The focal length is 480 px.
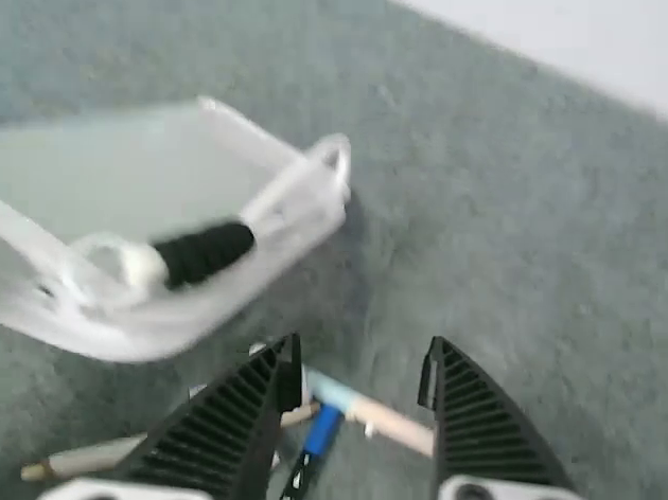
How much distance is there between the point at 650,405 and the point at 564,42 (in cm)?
37.4

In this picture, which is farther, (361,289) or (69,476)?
(361,289)

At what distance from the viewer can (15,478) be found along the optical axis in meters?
0.266

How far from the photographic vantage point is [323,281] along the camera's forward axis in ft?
1.146

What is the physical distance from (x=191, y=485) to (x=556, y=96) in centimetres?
51.8

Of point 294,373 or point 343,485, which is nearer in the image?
point 294,373

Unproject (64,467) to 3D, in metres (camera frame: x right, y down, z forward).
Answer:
(-0.142, 0.115, 0.255)

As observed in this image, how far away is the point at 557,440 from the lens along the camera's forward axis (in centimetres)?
30.3

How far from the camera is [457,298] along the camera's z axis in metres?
0.353

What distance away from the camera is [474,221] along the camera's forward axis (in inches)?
15.57

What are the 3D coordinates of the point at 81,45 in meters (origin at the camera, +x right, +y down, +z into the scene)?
(-0.243, -0.197, 0.465)

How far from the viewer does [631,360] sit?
334 mm

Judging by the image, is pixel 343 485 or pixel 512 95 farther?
pixel 512 95

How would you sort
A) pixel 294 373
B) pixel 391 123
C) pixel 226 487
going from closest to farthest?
1. pixel 226 487
2. pixel 294 373
3. pixel 391 123

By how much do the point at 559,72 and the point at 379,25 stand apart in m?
0.204

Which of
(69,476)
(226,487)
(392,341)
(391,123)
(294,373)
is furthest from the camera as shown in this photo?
(391,123)

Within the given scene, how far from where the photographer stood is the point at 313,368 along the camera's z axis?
1.033 feet

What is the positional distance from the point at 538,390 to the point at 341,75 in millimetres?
336

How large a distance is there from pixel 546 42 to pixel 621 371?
0.357 meters

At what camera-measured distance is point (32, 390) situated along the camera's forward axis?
0.295 meters

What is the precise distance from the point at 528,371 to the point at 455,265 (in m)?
0.093

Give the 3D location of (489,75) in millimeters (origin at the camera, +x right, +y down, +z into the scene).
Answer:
(162, -182, 498)

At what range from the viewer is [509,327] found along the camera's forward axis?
344mm
